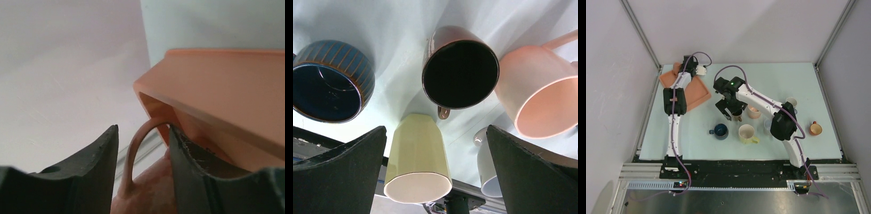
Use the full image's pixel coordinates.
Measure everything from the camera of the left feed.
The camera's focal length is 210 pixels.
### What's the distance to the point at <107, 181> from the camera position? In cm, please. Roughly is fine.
10cm.

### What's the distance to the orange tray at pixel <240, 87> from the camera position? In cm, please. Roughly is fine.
8cm.

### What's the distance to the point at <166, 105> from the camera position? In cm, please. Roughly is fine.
17cm.

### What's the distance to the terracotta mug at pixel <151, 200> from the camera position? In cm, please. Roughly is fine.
13cm.

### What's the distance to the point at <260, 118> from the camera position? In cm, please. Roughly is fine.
6cm.

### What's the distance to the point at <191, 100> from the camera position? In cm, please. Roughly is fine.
9cm.

